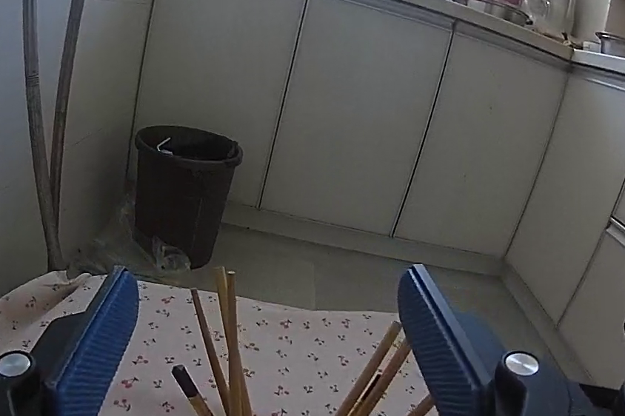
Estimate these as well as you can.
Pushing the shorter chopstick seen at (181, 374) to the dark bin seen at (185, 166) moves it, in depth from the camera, farther
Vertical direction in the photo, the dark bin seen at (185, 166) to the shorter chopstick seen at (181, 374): down.
